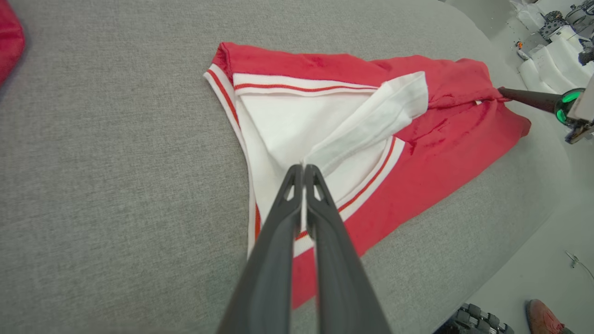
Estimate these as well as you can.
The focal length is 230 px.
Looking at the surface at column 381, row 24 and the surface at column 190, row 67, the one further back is the surface at column 381, row 24.
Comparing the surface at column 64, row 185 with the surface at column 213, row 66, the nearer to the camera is the surface at column 64, row 185.
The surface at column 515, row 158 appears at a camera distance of 32 centimeters.
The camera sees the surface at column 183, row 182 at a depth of 15 centimeters.
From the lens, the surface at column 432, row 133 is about 24 centimeters away.
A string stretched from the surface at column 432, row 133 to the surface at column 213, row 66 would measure 22 centimeters.
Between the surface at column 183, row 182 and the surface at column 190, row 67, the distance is 10 centimeters.
